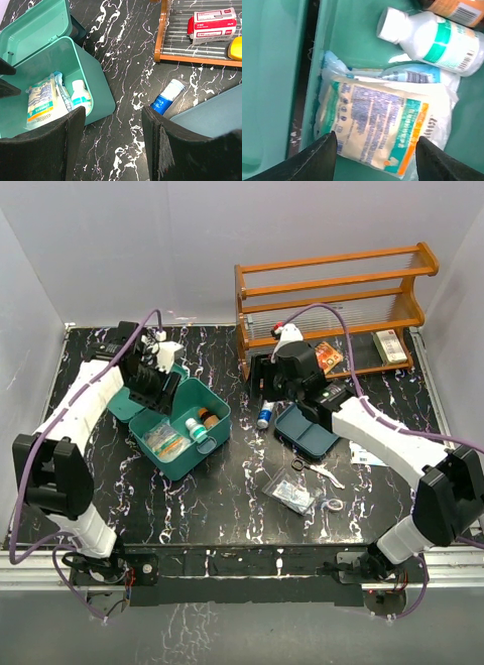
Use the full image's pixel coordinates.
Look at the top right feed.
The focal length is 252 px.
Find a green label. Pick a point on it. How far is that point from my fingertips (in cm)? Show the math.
Where the fingertips would meet: pixel (374, 139), depth ≈ 14.9 cm
Green label: pixel (438, 43), depth ≈ 21.8 cm
Forward = object depth − fingertip depth = 21.8 − 14.9 = 6.9 cm
Right of the fingertips ≈ 5.5 cm
Down from the fingertips ≈ -7.6 cm
Distance = √(forward² + right² + down²) = √(6.9² + 5.5² + (-7.6)²) = 11.6 cm
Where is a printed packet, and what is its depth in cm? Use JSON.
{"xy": [382, 125], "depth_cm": 22.5}
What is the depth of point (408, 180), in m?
0.25
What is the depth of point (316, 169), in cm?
10.0
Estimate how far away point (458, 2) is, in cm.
20.9
